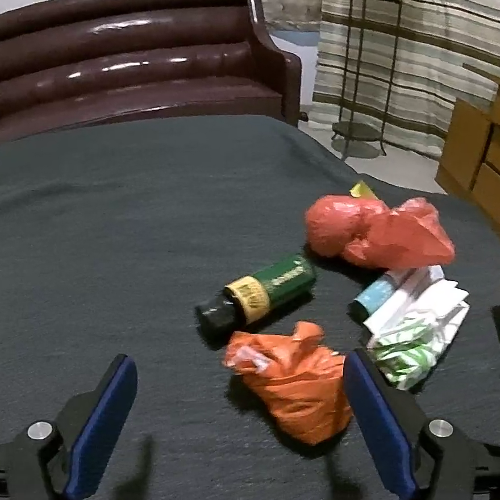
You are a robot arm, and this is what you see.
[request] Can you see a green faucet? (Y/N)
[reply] N.
[request] I'm curious how wide the orange bag at <294, 389> is. Answer "n/a" if you can't see it.
[reply] About 34 millimeters.
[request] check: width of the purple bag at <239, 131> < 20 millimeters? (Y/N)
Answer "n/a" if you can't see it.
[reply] n/a
